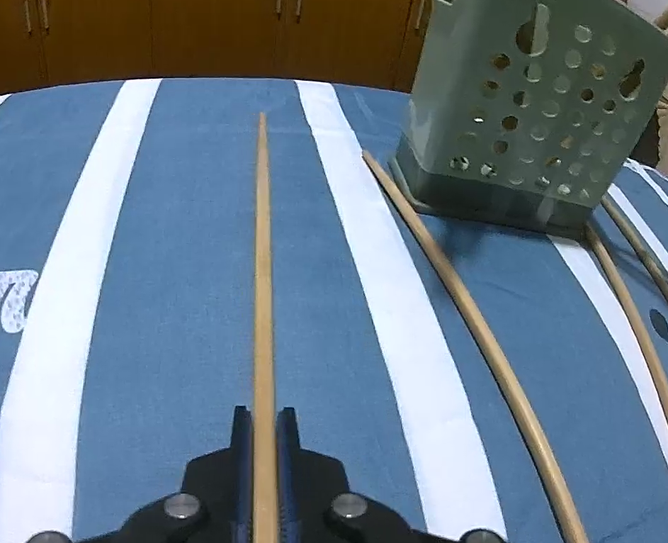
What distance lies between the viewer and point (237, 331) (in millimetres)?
150

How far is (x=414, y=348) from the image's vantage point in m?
0.16

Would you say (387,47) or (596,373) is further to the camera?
(387,47)

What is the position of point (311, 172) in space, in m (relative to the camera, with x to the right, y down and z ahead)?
(-0.011, -0.054, 0.233)

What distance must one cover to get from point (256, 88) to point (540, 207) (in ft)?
0.71

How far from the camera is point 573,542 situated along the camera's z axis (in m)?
0.11

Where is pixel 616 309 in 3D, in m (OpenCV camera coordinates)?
(0.163, 0.016, 0.210)

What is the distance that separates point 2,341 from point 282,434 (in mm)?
110

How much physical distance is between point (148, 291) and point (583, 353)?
194 millimetres

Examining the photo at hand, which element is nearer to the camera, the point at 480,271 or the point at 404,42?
the point at 480,271

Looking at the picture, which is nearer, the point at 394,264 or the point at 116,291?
the point at 116,291

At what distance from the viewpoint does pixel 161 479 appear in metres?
0.11

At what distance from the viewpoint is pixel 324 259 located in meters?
0.19

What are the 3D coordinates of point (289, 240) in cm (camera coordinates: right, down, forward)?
(-1.9, -1.4, 19.0)

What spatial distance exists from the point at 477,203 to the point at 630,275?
126mm

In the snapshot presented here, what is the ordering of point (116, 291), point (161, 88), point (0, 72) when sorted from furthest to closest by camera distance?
point (0, 72) > point (161, 88) > point (116, 291)

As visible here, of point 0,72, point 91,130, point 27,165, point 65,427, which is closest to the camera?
point 65,427

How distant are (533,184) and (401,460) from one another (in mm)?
169

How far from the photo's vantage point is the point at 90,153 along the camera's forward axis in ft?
0.70

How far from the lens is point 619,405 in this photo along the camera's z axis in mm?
162

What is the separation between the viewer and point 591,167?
0.703 feet

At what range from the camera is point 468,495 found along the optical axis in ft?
0.40

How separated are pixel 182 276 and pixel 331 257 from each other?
6.3cm
